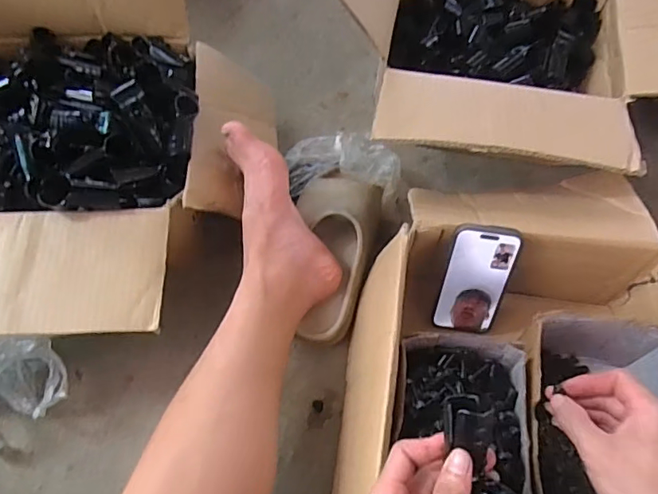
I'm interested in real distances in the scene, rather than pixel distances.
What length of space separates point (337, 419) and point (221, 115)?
0.39 meters

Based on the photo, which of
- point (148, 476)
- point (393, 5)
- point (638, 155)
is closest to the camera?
point (148, 476)

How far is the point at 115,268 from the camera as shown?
0.52 m

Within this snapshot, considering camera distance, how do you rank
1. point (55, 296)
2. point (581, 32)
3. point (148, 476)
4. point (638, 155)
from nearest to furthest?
point (148, 476), point (55, 296), point (638, 155), point (581, 32)

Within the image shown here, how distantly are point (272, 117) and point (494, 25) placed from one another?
37.8cm

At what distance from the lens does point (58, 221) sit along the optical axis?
1.736ft

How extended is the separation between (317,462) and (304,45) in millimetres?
675

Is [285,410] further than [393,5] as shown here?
No

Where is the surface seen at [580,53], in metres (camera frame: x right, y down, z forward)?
(0.386, -0.297, 0.770)

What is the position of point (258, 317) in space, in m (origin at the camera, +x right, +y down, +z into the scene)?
(-0.072, 0.072, 0.514)

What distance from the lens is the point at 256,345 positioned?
0.49m

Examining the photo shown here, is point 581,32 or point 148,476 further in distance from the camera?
point 581,32

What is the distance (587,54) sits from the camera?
78.5 cm

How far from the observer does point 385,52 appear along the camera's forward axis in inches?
26.31

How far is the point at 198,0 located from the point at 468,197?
63.9cm

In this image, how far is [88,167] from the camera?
53.5 centimetres

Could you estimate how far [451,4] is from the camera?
753 mm

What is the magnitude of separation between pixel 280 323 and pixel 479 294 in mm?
230

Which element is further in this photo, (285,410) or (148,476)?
(285,410)

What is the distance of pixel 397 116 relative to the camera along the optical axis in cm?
59.6

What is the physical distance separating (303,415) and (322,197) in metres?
0.27

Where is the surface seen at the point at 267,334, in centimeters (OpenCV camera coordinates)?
(-6.3, 8.8, 50.8)

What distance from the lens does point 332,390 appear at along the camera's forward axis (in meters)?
0.58
